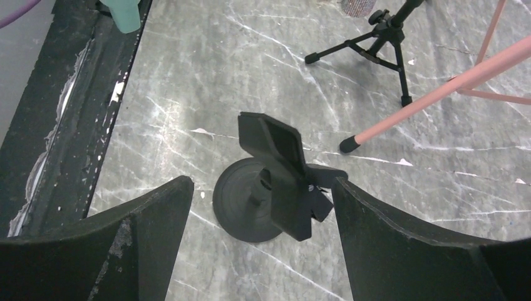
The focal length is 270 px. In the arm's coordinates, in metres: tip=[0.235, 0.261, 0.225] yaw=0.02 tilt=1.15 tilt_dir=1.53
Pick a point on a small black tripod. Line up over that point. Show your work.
Small black tripod: at (387, 32)
Spot straight below the gripper: (244, 208)
Gap right in the picture ≈ 0.184 m
Gap up in the picture ≈ 0.229 m
Picture right, in the arm's axes = (cos(yaw), sin(yaw)) = (cos(0.02), sin(0.02)) = (1.000, 0.020)
Picture up, in the arm's axes = (-sin(yaw), cos(yaw)) = (-0.020, 1.000)
Move = gap right × picture right + gap up × picture up = 0.184 × (1.000, 0.020) + 0.229 × (-0.020, 1.000) = (0.179, 0.233) m
Goal = tip + move = (0.235, 0.261) + (0.179, 0.233) = (0.414, 0.494) m
Length of the move = √(0.179² + 0.233²) = 0.294 m
Lined up to begin with (within 0.02 m)? 0.294 ≥ 0.02, so no
